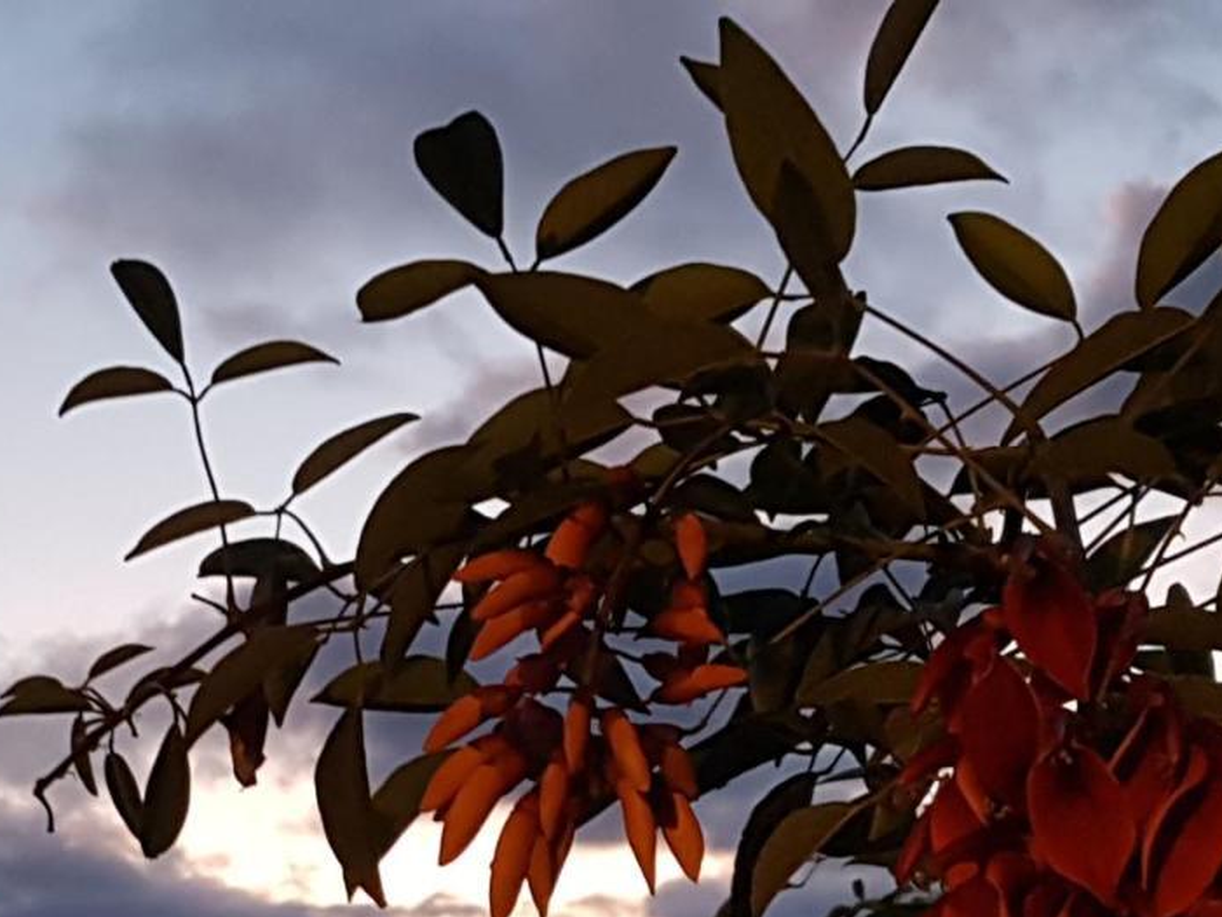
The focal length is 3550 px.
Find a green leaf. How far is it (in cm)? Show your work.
Pixel: (781, 138)
Opposite edges: (720, 23), (848, 253)
Apparent size = √((848 - 720)² + (253 - 23)²) = 263 px
Physical size ≈ 8.6 cm
Distance from the camera = focal length · physical size / apparent size = 3550 · 8.6 / 263 = 116.1 cm
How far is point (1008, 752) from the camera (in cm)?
96.3
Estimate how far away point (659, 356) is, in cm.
113.0
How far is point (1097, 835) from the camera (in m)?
0.945
